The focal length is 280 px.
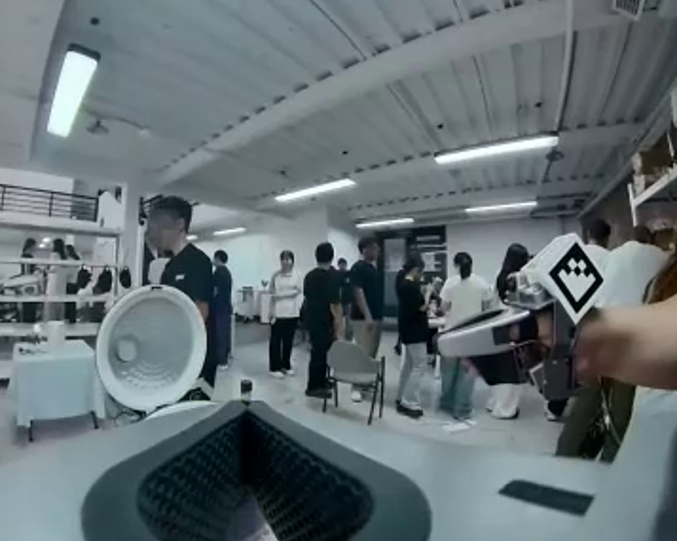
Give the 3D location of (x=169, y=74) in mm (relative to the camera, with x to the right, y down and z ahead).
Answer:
(-1215, -1580, 1713)

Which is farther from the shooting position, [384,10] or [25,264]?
[25,264]

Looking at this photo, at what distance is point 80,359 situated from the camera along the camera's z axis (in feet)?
4.820

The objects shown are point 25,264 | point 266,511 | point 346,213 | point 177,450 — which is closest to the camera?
point 177,450

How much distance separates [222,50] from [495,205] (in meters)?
4.812

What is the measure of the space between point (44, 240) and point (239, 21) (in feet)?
11.115

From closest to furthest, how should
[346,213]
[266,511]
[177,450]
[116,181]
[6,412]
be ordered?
[177,450] → [266,511] → [6,412] → [116,181] → [346,213]

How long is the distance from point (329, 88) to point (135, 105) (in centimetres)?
175.8

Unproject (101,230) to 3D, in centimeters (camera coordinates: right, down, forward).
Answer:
(-286.3, -49.9, 270.6)

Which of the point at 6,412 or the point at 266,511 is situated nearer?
the point at 266,511

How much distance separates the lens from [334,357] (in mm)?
2587

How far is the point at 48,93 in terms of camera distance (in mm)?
1240

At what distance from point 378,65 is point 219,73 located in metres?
1.224

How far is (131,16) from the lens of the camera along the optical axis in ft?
3.538

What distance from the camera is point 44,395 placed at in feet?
3.995

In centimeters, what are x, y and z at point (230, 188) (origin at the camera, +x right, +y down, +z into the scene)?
(-165.7, -131.6, 422.4)

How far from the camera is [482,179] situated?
4.578m

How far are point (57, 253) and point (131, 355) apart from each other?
3.437 metres

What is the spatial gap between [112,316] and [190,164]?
3.356 m

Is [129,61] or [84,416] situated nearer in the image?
[129,61]

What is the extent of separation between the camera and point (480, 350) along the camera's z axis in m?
0.302

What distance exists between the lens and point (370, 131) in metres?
3.088

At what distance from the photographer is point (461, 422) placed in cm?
256.2
